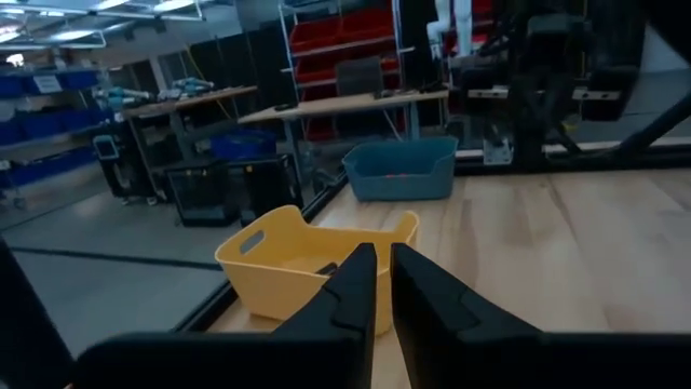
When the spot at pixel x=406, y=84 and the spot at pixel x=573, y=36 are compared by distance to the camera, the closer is the spot at pixel x=573, y=36.
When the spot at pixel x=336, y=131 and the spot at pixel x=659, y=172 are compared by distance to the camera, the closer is the spot at pixel x=659, y=172.
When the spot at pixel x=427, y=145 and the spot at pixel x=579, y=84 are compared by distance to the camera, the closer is the spot at pixel x=579, y=84.
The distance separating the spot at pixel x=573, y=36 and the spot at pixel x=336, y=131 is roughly three hundred twenty centimetres.
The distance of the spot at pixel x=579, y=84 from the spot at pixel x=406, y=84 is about three hundred ten centimetres.
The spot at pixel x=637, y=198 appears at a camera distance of fifty centimetres.
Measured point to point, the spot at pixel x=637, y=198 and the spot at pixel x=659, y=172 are twelve centimetres apart.
